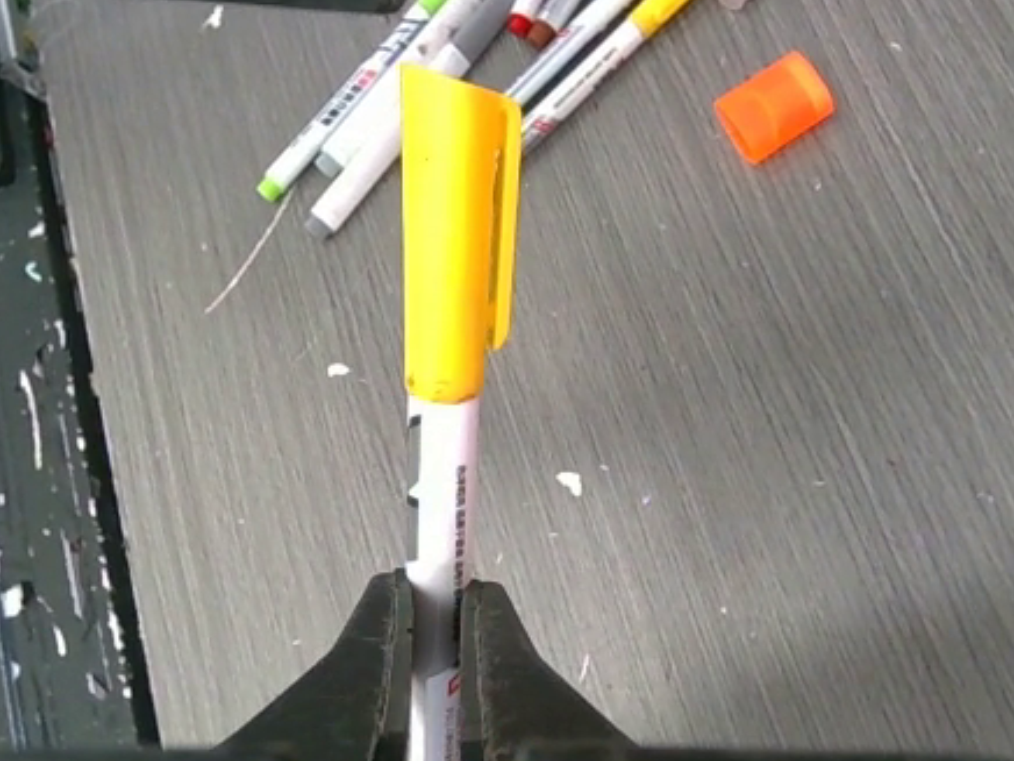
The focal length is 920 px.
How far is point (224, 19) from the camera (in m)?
0.416
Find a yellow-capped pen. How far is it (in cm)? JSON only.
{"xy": [461, 131], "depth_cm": 10.7}
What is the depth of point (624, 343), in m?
0.326
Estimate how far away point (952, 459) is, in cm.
28.2
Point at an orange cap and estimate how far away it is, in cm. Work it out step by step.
Pixel: (782, 101)
Opposite edges: (753, 74), (794, 136)
Span in the image = √((794 − 753)² + (136 − 74)²) = 74 px
True span ≈ 2.6 cm
Depth = focal length × true span ÷ span in the image = 920 × 2.6 ÷ 74 = 32.3 cm
